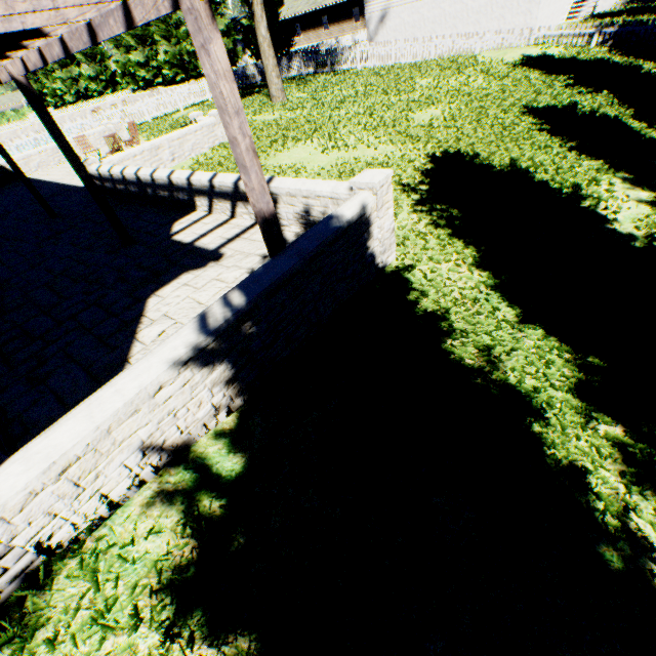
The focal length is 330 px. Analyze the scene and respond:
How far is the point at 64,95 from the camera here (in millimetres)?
53219

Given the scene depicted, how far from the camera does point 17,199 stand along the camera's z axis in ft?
40.8

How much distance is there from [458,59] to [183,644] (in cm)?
2303

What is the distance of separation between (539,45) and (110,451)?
2298 cm

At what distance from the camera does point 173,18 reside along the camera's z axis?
32.7 meters

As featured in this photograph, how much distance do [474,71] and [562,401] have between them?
55.1 ft

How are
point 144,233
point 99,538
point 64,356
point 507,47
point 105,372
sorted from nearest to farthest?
point 99,538, point 105,372, point 64,356, point 144,233, point 507,47

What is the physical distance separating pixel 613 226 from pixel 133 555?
8782mm

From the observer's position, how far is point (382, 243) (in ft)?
16.1

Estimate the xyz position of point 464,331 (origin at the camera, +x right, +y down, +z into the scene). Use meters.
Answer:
(1.86, 0.05, 4.45)

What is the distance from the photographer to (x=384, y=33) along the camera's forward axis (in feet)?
69.5

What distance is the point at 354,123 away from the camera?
38.7 ft

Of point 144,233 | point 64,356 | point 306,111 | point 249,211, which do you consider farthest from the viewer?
point 306,111

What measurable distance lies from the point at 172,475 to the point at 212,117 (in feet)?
44.6

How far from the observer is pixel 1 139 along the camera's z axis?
33750 millimetres

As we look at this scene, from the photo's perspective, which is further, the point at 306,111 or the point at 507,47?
the point at 507,47

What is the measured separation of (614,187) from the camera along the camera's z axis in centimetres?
722

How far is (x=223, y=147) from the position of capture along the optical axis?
11867 mm

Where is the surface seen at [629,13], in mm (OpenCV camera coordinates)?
(16091, -16747, 17484)

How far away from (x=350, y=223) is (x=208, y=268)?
8.78 feet

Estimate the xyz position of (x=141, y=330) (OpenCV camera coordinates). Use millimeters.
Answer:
(-2579, 36, 4547)

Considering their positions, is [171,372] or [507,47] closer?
[171,372]

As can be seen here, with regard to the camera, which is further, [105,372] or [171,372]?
[105,372]
